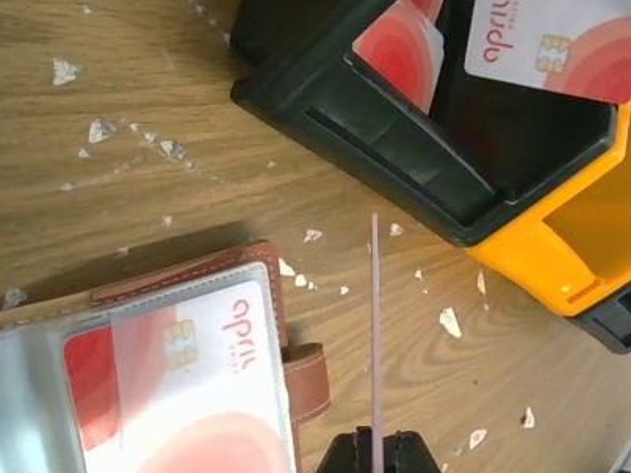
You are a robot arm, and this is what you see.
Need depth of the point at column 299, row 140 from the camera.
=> ~16.8 cm
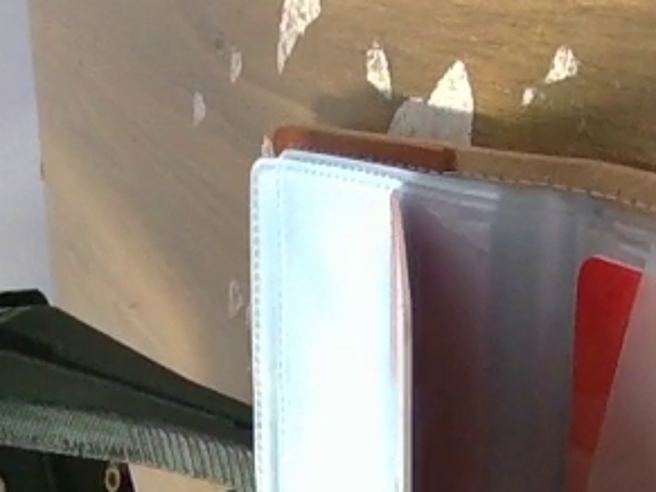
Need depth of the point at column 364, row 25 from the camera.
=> ~15.1 cm
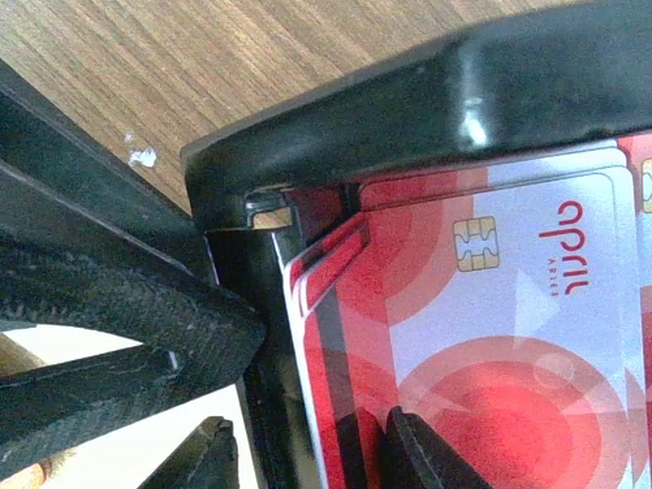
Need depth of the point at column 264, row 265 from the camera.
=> ~7.7 cm
